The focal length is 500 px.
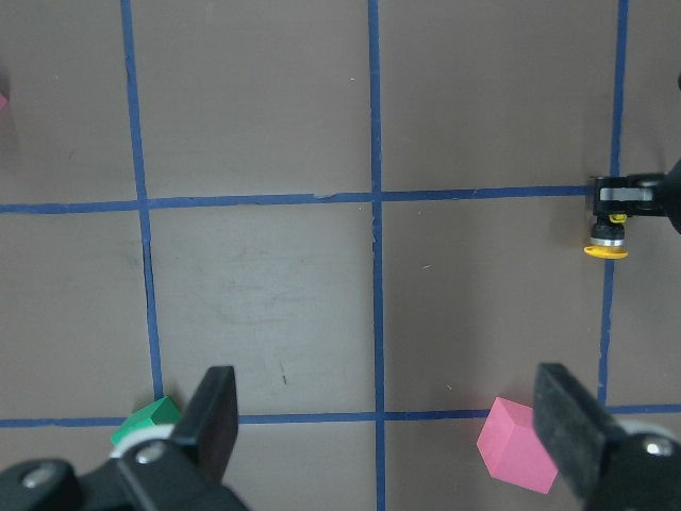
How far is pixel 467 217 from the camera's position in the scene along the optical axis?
0.505m

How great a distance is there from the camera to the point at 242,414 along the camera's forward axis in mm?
539

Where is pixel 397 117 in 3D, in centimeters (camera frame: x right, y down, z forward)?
(4.7, -13.4, 49.0)

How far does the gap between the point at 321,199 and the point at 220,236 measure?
110 millimetres

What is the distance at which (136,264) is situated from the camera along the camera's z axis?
51.4cm

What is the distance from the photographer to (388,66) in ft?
1.585

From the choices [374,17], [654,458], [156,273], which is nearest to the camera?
[654,458]

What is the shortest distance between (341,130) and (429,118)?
88mm

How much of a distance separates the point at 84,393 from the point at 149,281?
14.6 centimetres

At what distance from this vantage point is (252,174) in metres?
0.499

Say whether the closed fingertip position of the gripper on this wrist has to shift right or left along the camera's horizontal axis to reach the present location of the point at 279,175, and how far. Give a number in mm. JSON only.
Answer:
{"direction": "left", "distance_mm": 82}

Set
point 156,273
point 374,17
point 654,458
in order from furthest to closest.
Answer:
1. point 156,273
2. point 374,17
3. point 654,458

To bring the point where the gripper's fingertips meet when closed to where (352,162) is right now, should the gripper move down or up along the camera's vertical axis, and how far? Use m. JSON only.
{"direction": "up", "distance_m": 0.130}

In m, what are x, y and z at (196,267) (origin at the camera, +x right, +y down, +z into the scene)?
(-0.158, 0.014, 0.514)

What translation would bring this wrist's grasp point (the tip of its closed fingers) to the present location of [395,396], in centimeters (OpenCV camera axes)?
(3.8, 11.4, 37.5)

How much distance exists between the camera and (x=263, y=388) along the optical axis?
0.534 m

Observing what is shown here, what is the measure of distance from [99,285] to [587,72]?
53.6 centimetres

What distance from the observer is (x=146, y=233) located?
1.670ft

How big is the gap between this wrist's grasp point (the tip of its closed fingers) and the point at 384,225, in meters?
0.355

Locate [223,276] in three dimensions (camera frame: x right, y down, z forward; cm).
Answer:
(-13.0, 2.3, 51.5)

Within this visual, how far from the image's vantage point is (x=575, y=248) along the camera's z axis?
51.0 cm

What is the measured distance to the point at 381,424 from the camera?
0.539 meters

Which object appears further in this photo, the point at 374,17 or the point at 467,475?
the point at 467,475

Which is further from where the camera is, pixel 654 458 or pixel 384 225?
pixel 384 225

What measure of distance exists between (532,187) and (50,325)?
52.0 cm

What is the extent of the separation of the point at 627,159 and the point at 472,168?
6.08 inches

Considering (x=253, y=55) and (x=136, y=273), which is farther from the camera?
(x=136, y=273)
